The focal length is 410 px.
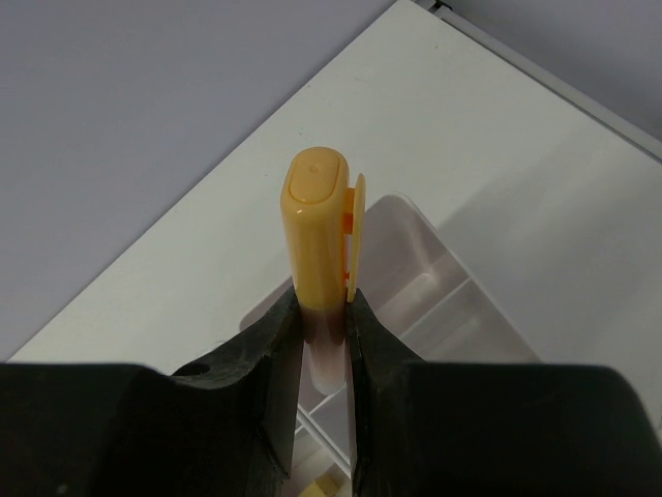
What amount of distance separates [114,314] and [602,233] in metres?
0.40

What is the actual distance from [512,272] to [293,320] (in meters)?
0.21

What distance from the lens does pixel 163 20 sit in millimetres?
270

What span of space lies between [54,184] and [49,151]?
0.099ft

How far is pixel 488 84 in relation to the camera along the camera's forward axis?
32.4 cm

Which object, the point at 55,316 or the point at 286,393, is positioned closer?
the point at 286,393

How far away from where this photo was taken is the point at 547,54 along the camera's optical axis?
33.5 cm

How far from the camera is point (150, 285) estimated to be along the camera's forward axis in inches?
14.49

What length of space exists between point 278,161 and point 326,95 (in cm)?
7.4

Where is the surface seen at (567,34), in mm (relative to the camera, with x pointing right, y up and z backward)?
(176, 163, -311)

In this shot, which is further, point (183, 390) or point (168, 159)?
point (168, 159)

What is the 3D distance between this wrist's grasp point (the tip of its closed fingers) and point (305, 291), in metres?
0.04

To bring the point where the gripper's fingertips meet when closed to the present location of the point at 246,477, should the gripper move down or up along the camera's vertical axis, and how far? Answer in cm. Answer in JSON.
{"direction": "down", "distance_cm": 2.0}

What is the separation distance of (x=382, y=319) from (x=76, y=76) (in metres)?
0.26

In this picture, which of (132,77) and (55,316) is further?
(55,316)

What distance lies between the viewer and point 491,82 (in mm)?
323

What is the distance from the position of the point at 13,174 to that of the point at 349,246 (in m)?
0.29

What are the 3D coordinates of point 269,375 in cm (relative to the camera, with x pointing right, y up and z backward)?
(-1.3, -2.4, -7.4)

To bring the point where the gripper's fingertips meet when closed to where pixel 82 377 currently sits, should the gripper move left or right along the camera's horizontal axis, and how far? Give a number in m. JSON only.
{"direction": "left", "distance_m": 0.016}

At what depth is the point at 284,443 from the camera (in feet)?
0.30

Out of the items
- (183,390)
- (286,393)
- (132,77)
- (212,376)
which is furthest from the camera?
(132,77)

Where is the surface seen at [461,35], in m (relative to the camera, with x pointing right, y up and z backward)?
(0.104, 0.179, -0.344)

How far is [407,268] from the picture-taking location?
26.3 cm

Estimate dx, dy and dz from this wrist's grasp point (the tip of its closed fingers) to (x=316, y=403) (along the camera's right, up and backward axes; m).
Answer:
(-0.005, -0.052, -0.034)

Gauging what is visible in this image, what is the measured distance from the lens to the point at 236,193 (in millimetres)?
368

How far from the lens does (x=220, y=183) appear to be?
37.6 centimetres

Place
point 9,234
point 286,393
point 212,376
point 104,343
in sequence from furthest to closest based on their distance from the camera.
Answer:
point 104,343
point 9,234
point 286,393
point 212,376
